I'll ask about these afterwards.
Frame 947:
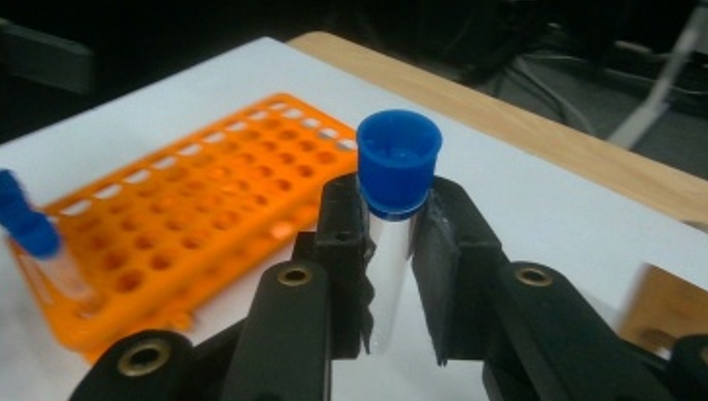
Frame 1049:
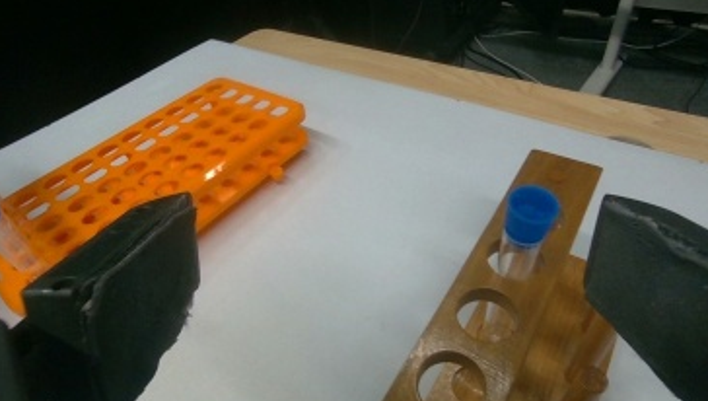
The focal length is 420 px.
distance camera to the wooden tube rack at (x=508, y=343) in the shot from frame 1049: 0.152 m
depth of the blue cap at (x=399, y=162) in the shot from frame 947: 0.071 m
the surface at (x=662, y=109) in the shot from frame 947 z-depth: 1.506 m
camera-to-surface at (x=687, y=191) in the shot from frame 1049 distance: 0.303 m
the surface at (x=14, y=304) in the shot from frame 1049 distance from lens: 0.237 m
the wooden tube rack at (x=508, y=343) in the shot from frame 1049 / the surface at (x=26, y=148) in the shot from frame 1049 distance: 0.520 m
